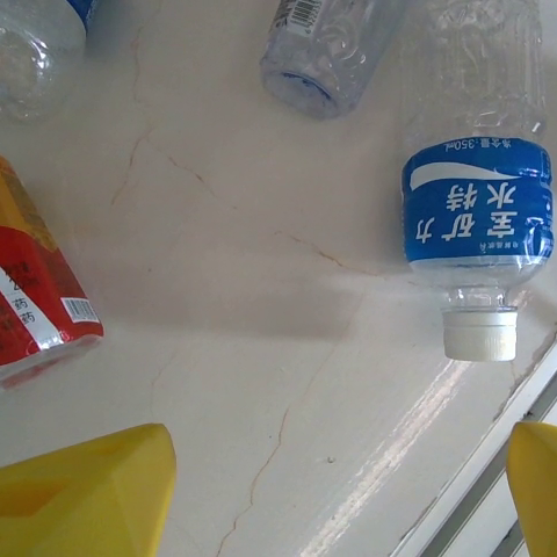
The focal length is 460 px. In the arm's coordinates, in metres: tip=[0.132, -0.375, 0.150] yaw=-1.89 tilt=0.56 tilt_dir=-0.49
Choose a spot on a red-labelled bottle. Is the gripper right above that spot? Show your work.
Red-labelled bottle: pixel (7, 280)
Going straight down, the gripper lands at: (310, 378)
Offset right in the picture ~ -0.113 m
Offset up in the picture ~ 0.044 m
Picture right, in the arm's axes = (cos(yaw), sin(yaw)) = (cos(-1.89), sin(-1.89)) = (-0.314, -0.949)
Picture up, in the arm's axes = (-sin(yaw), cos(yaw)) = (0.949, -0.314)
Move = offset right * picture right + offset up * picture up = -0.113 * (-0.314, -0.949) + 0.044 * (0.949, -0.314) = (0.077, 0.093) m
Goal = tip + move = (0.132, -0.375) + (0.077, 0.093) = (0.209, -0.282) m
Distance to move = sqrt(0.077**2 + 0.093**2) = 0.121 m
Lined up (within 0.02 m)? 0.121 >= 0.02, so no
